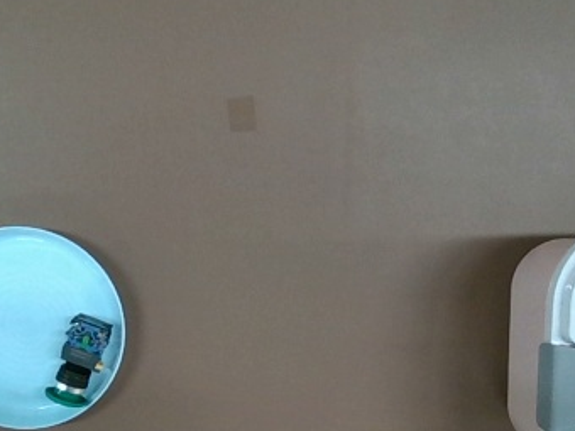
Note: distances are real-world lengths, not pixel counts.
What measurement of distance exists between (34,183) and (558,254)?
1.434ft

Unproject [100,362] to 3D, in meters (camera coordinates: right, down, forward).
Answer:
(-0.165, 0.130, 0.560)

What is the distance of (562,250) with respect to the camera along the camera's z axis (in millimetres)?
488

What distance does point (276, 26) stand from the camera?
1.933 feet

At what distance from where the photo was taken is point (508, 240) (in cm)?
60.7

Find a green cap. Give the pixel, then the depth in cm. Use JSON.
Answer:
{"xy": [66, 398], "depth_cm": 55.9}

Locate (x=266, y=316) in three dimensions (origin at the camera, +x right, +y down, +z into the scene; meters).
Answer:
(-0.020, 0.093, 0.594)

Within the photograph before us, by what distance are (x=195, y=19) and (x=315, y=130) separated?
0.141m

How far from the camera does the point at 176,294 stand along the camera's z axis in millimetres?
588

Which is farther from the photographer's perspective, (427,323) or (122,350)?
(427,323)

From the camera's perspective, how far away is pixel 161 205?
58.6 centimetres

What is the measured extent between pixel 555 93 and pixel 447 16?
11.9 cm

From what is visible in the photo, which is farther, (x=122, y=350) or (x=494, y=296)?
(x=494, y=296)

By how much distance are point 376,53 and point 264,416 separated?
342 mm

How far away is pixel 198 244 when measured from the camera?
1.931ft

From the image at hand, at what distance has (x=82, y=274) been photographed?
0.578m

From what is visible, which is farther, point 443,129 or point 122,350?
point 443,129

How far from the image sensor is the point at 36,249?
576 millimetres
